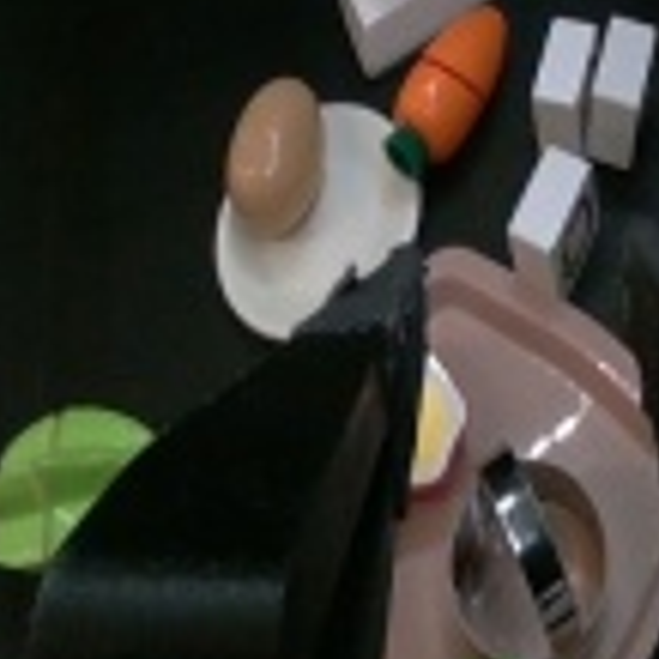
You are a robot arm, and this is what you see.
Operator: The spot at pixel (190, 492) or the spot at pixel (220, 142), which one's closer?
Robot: In the depth comparison of the spot at pixel (220, 142) and the spot at pixel (190, 492), the closer one is the spot at pixel (190, 492).
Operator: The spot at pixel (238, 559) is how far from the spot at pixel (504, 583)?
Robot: distance from the spot at pixel (504, 583) to the spot at pixel (238, 559) is roughly 28.5 centimeters
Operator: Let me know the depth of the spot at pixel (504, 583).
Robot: Looking through the camera, the spot at pixel (504, 583) is about 35.0 centimeters away.
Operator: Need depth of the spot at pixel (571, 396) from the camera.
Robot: Measured from the camera, the spot at pixel (571, 396) is 38.6 centimeters away.
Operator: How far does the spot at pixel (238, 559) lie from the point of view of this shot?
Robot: From the lens, the spot at pixel (238, 559) is about 8.0 centimeters away.
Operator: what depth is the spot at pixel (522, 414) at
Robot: The spot at pixel (522, 414) appears at a camera distance of 39.1 centimeters.
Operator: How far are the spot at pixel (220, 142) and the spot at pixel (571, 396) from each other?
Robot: As the crow flies, the spot at pixel (220, 142) to the spot at pixel (571, 396) is 21.9 centimeters.
